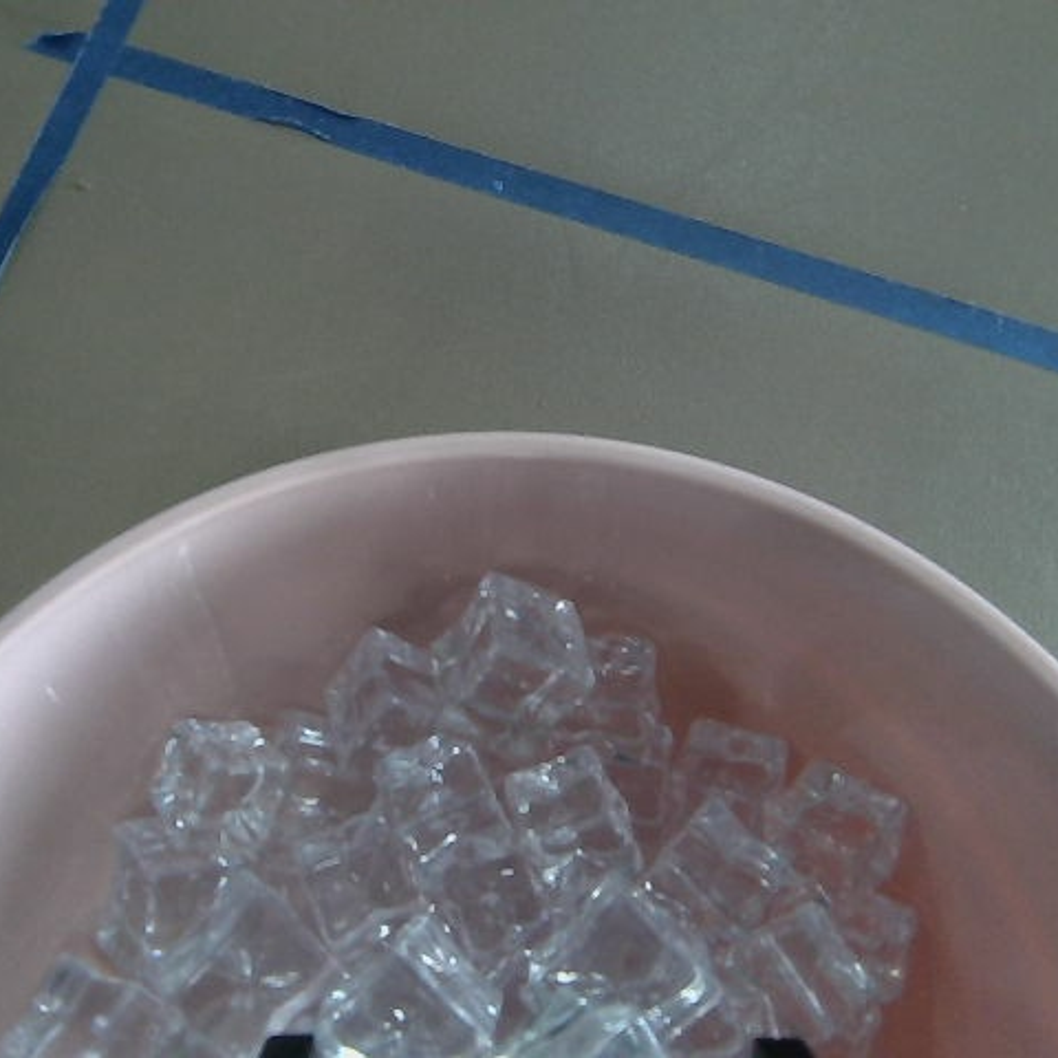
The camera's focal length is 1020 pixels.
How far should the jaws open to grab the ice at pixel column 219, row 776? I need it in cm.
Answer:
2.3
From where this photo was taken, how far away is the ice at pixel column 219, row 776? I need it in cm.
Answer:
19.1
